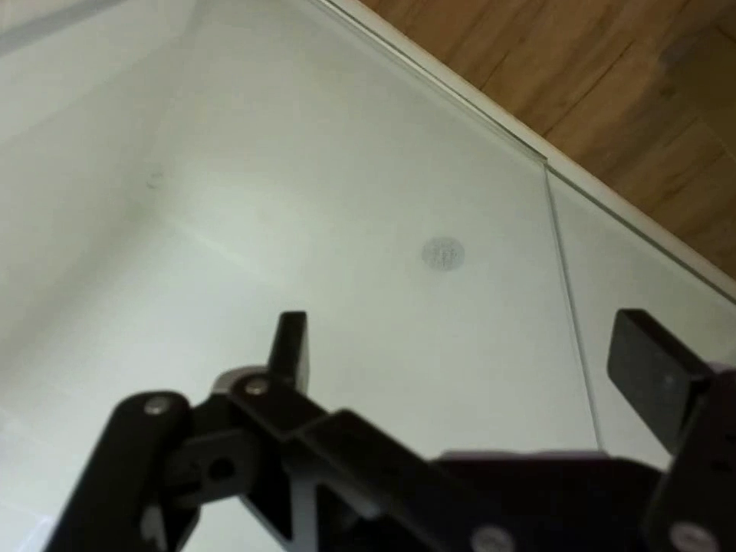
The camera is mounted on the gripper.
Which one is less deep in the scene, the spot at pixel column 711, row 374 or the spot at pixel column 499, row 460? Use a full sentence. Answer: Comparing the spot at pixel column 711, row 374 with the spot at pixel column 499, row 460, the nearer to the camera is the spot at pixel column 499, row 460.
Between the spot at pixel column 187, row 461 and the spot at pixel column 501, row 82, which is at greater depth? Use a full sentence. Answer: In this photo, of the spot at pixel column 187, row 461 and the spot at pixel column 501, row 82, the more distant one is the spot at pixel column 501, row 82.
Along the viewing direction, how far away is the spot at pixel column 618, row 64 (cm)? Use a full sentence. Answer: Along the camera's viewing axis, the spot at pixel column 618, row 64 is 115.7 centimeters out.
distance camera the spot at pixel column 297, row 521
[cm] Use a full sentence. Answer: The camera sees the spot at pixel column 297, row 521 at a depth of 10.0 centimeters.
